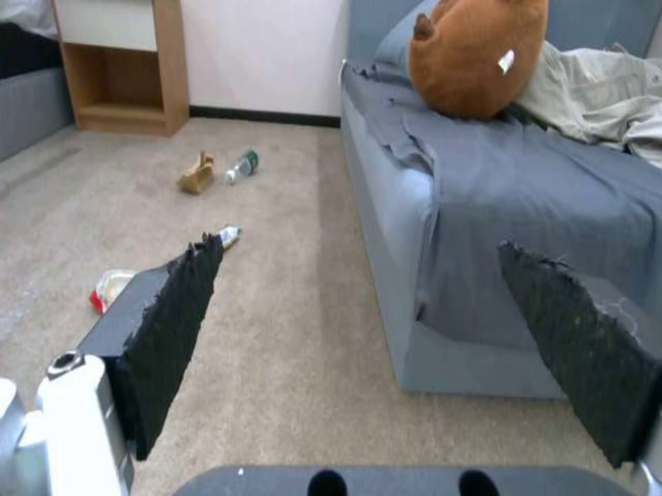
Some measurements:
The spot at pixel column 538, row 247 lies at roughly 44.2 centimeters from the camera.
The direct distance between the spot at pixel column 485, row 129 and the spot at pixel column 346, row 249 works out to 44.3 centimeters.
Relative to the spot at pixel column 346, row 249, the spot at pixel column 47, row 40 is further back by 47.8 centimeters.
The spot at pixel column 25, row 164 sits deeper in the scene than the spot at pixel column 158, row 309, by 110.0 centimeters.
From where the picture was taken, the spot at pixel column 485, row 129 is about 64.3 centimeters away.
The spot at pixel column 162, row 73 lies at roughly 146.7 centimeters from the camera.
